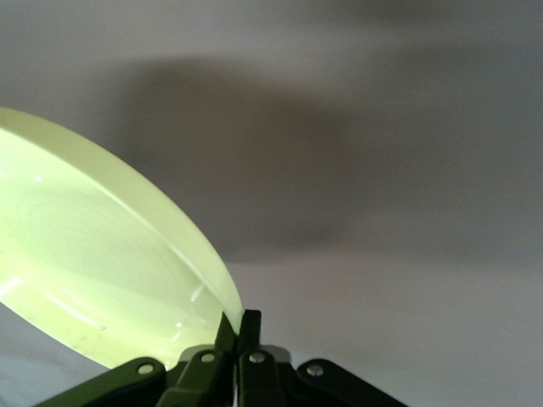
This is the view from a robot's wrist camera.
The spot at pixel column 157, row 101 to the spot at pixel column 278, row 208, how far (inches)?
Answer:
approximately 4.9 inches
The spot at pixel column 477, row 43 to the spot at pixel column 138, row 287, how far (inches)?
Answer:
approximately 8.8 inches
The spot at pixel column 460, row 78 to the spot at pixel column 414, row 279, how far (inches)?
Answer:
approximately 6.6 inches
